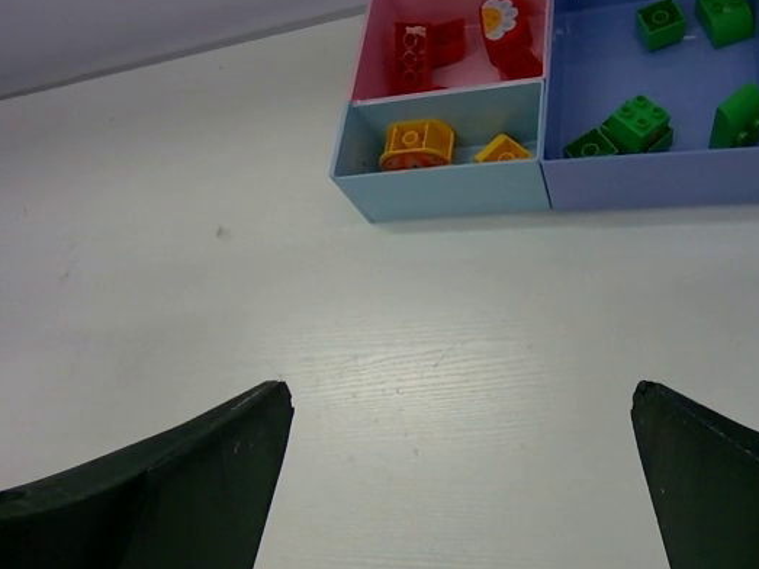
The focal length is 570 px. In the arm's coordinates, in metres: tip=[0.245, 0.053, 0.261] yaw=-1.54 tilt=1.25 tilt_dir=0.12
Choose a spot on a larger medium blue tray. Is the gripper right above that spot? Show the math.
Larger medium blue tray: at (666, 179)
Where the gripper would land: (568, 486)
Offset right in the image ~ 0.088 m
Offset up in the image ~ 0.202 m
Image right, in the arm's axes = (cos(yaw), sin(yaw)) = (cos(-1.54), sin(-1.54)) = (0.031, -1.000)
Image up, in the arm's axes = (-sin(yaw), cos(yaw)) = (1.000, 0.031)
Move = offset right * image right + offset up * image up = 0.088 * (0.031, -1.000) + 0.202 * (1.000, 0.031) = (0.205, -0.082) m
Target = tip + move = (0.245, 0.053) + (0.205, -0.082) = (0.450, -0.029) m
Distance to move = sqrt(0.205**2 + (-0.082)**2) = 0.221 m
Lined up (within 0.02 m)? 0.221 >= 0.02, so no
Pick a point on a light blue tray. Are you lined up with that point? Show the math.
Light blue tray: at (434, 186)
Where the gripper would land: (568, 486)
Offset right in the image ~ -0.081 m
Offset up in the image ~ 0.223 m
Image right, in the arm's axes = (cos(yaw), sin(yaw)) = (cos(-1.54), sin(-1.54)) = (0.031, -1.000)
Image up, in the arm's axes = (-sin(yaw), cos(yaw)) = (1.000, 0.031)
Move = offset right * image right + offset up * image up = -0.081 * (0.031, -1.000) + 0.223 * (1.000, 0.031) = (0.220, 0.088) m
Target = tip + move = (0.245, 0.053) + (0.220, 0.088) = (0.465, 0.141) m
Distance to move = sqrt(0.220**2 + 0.088**2) = 0.237 m
Lined up (within 0.02 m)? 0.237 >= 0.02, so no
